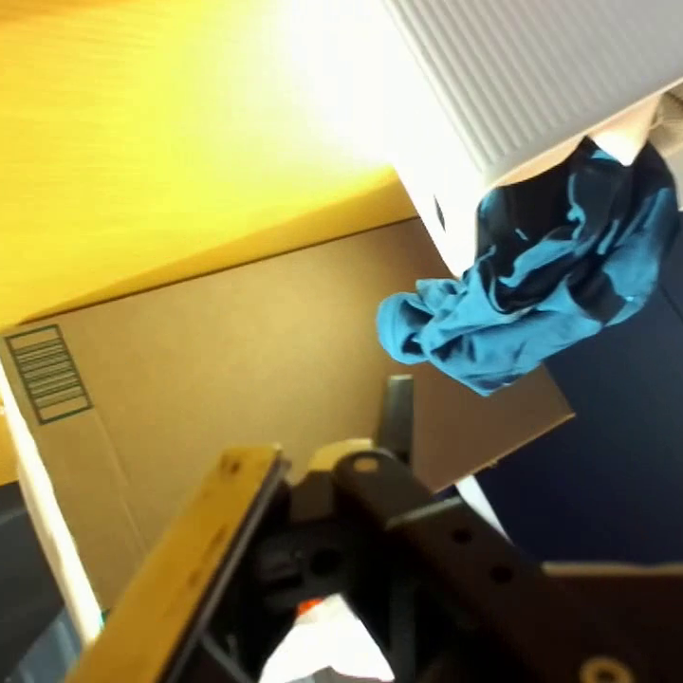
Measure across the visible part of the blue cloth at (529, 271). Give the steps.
Actual size ≈ 22.3 cm
Endpoints: (387, 351), (674, 190)
Size in pixels = √((674 − 387)² + (351 − 190)²) = 329 px
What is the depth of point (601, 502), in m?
1.368
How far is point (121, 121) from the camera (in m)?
0.390
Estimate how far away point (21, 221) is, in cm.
42.3
